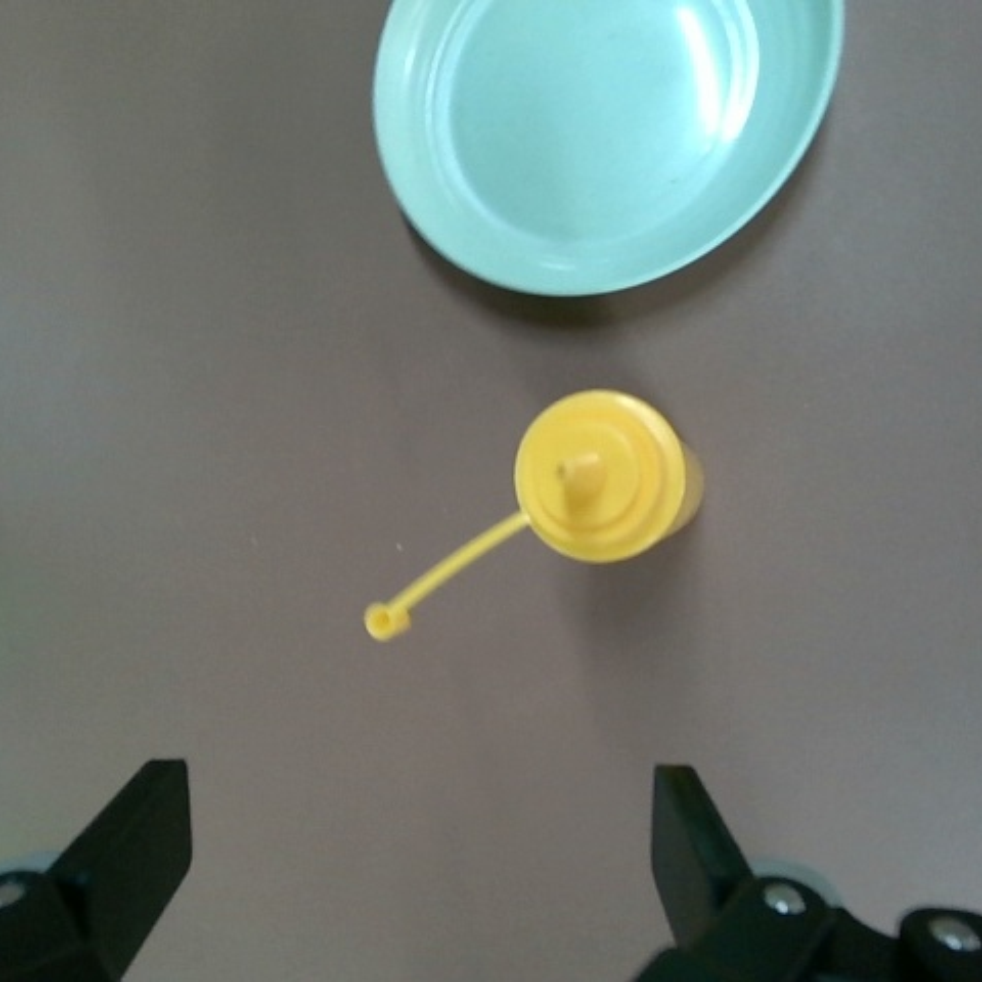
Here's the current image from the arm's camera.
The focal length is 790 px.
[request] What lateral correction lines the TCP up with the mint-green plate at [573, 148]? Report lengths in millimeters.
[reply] right 55mm
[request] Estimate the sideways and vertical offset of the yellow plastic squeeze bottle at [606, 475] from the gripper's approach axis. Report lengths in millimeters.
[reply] right 44mm, up 59mm
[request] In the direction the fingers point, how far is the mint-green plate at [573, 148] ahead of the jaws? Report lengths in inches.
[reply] roughly 8.5in
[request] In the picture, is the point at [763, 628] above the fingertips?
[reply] yes
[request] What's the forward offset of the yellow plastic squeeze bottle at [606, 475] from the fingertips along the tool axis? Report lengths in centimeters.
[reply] roughly 4.9cm
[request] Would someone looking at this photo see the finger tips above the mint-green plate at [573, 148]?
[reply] no
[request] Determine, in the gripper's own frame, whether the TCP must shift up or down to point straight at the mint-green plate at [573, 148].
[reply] up
